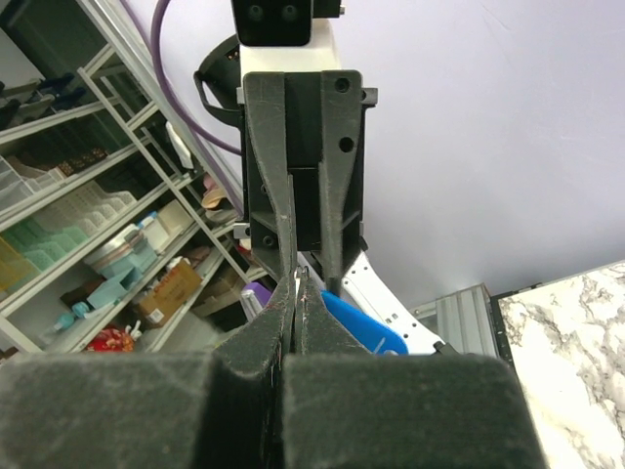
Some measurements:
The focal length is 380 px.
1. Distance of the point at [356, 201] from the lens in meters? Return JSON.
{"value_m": 0.22}
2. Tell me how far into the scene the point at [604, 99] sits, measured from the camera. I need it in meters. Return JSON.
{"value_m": 0.52}
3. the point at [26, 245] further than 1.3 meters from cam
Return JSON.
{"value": true}
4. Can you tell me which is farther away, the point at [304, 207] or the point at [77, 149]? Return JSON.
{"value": "point at [77, 149]"}
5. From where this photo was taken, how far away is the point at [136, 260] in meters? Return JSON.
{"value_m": 2.15}
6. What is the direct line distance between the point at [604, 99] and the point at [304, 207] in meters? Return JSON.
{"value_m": 0.53}
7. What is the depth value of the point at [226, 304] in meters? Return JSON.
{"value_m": 2.76}
